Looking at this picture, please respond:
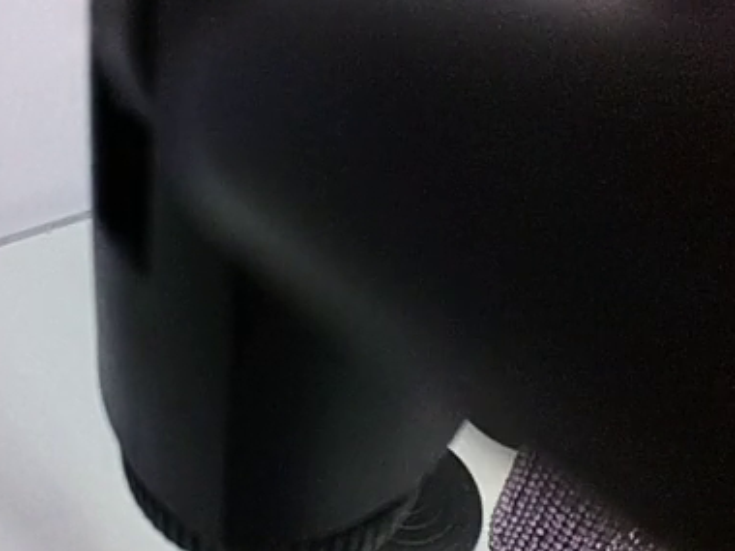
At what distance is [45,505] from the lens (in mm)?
315

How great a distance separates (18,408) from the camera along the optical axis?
35.6 centimetres

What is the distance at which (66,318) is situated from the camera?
424mm

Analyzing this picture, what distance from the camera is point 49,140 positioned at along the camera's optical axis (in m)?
0.474

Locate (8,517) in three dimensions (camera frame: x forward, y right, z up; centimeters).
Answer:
(30.1, -19.0, -13.2)

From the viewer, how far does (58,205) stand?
0.517 meters

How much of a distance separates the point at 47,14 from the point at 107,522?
1.150 ft

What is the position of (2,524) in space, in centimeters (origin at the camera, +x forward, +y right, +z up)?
(29.7, -19.2, -13.5)

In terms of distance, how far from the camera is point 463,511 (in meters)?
0.378

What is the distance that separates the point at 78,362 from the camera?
1.308 feet

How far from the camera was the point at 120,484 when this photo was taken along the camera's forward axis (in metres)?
0.341

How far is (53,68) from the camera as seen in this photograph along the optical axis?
440 mm

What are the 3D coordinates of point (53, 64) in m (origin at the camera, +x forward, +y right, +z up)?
(0.439, -0.232, 0.162)
